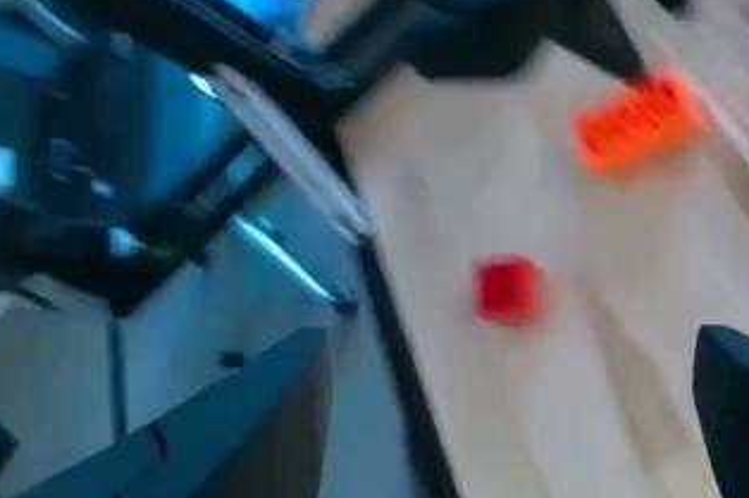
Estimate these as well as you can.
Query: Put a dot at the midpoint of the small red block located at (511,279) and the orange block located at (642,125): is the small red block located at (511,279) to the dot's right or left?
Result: left
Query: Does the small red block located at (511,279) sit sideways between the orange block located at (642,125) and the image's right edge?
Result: no
